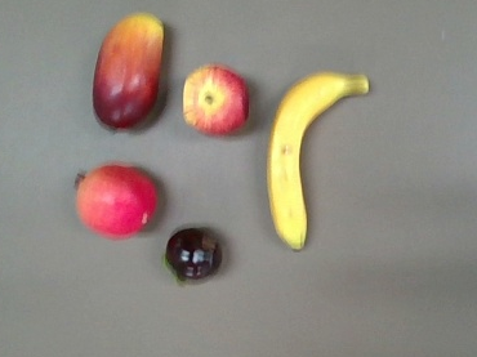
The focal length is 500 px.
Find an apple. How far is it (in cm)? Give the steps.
Pixel: (214, 98)
Endpoints: (215, 65), (215, 134)
Apparent size = 134 - 65 = 69 px
True size: about 6.7 cm
Depth = focal length * true size / apparent size = 500 * 6.7 / 69 = 48.6 cm
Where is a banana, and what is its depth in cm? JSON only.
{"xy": [320, 89], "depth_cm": 50.7}
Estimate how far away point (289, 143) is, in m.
0.51
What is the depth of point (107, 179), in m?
0.50
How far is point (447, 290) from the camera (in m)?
0.56
